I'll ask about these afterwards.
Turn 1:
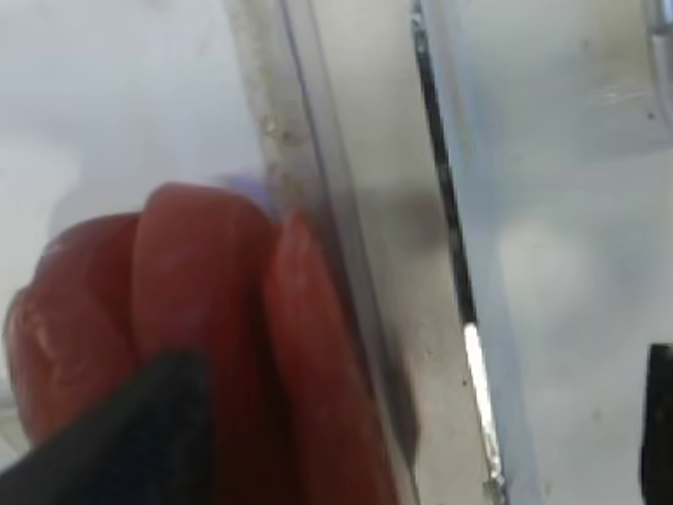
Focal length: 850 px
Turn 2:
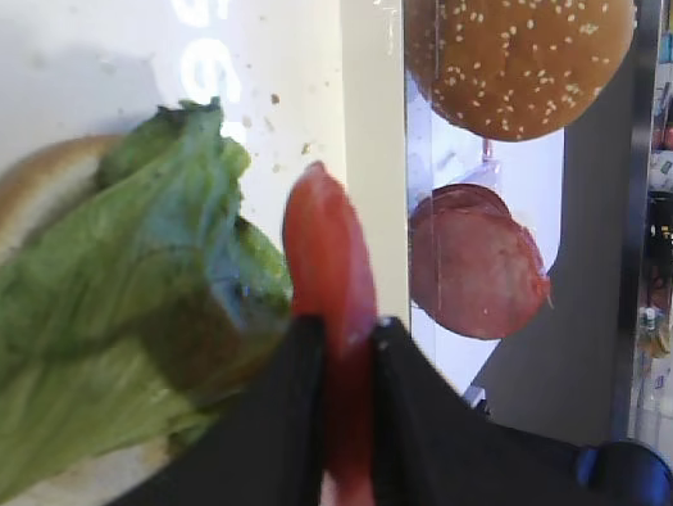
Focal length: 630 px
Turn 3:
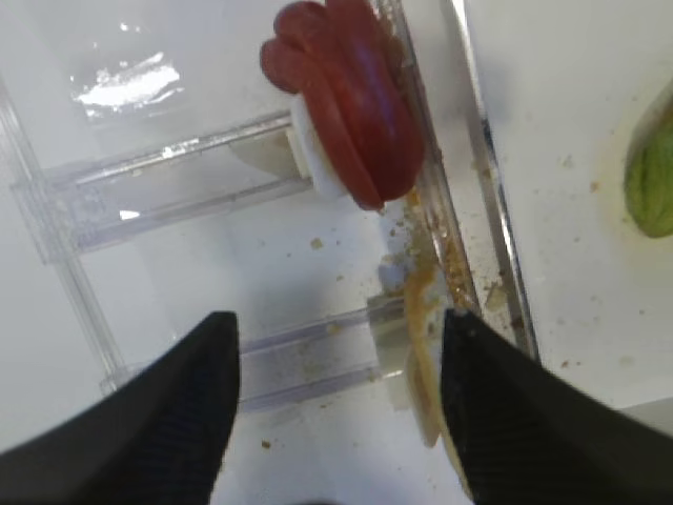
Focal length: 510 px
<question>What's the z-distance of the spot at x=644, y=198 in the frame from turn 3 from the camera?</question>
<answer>~22 cm.</answer>
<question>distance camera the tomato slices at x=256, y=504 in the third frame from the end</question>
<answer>~14 cm.</answer>
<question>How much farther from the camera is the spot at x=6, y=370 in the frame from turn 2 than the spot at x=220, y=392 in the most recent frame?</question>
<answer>2 cm.</answer>
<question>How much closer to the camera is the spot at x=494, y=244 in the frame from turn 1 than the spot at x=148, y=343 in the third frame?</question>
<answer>7 cm.</answer>
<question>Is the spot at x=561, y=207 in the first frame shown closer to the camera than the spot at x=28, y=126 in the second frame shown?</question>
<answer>No.</answer>
